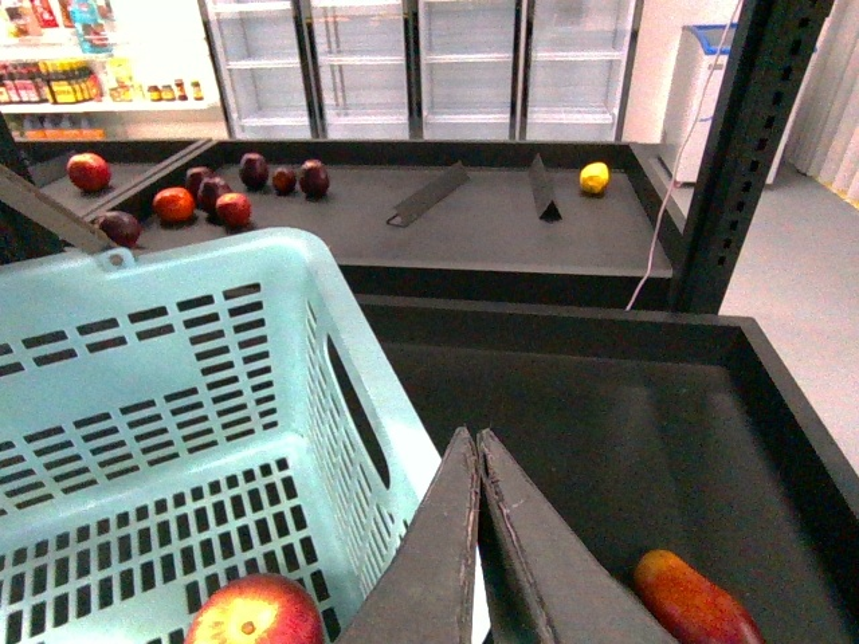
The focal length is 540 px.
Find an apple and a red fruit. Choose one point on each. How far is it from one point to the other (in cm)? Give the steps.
Apple: at (255, 612), depth ≈ 29.3 cm
Red fruit: at (87, 171), depth ≈ 145.9 cm
Difference across the image ≈ 103.2 cm
Depth difference = 145.9 - 29.3 = 116.6 cm
Straight-line distance = √(difference across the image² + depth difference²) = √(103.2² + 116.6²) = 155.7 cm
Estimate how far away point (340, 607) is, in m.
0.366
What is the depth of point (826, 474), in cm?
54.5
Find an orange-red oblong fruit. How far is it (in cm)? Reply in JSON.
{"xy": [693, 597], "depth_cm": 45.2}
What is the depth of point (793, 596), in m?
0.483
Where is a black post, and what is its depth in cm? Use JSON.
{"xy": [745, 149], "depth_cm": 63.9}
